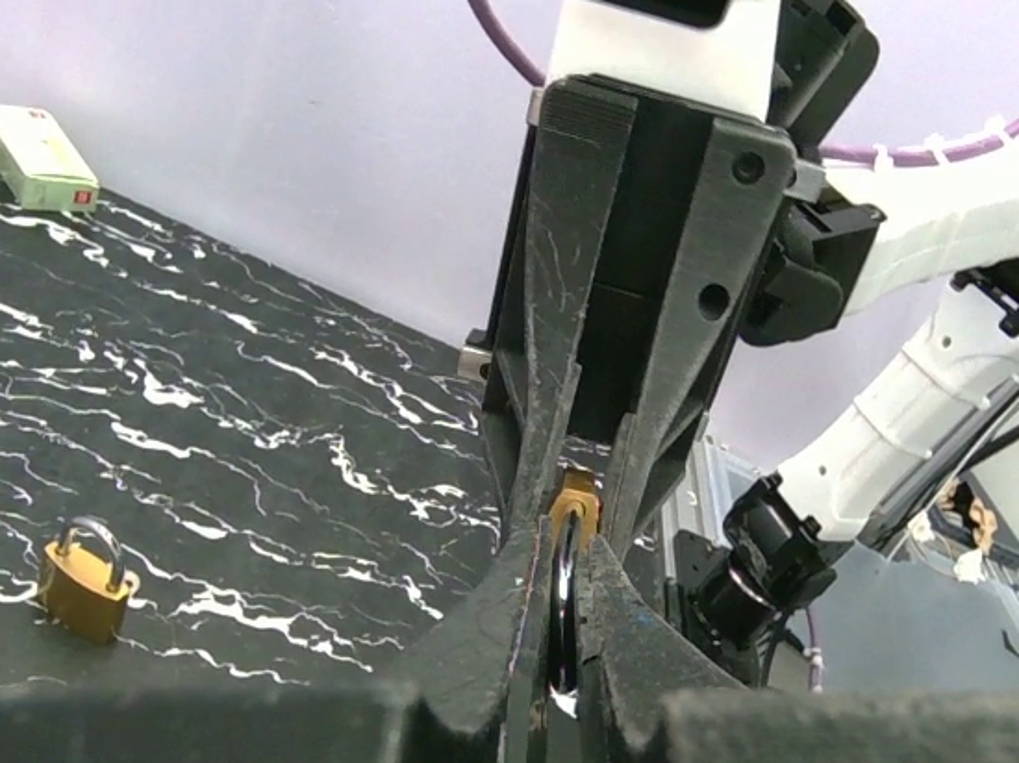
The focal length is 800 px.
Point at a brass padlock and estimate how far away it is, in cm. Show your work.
Location: (84, 582)
Edge pixels: (43, 561), (131, 592)
Apparent size = sqrt((131 - 43)**2 + (592 - 561)**2) = 93 px
Actual size ~ 4.6 cm
Depth = focal length * actual size / apparent size = 800 * 4.6 / 93 = 39.6 cm
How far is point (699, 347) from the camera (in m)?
0.194
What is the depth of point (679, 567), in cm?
71.8
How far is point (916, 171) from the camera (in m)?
0.373
